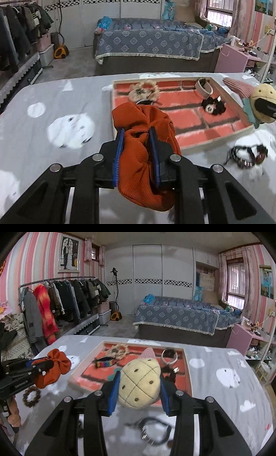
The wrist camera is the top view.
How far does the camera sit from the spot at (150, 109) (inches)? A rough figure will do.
5 inches
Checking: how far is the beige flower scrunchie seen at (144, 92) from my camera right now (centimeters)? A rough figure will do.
38 centimeters
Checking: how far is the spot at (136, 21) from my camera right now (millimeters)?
2699 millimeters
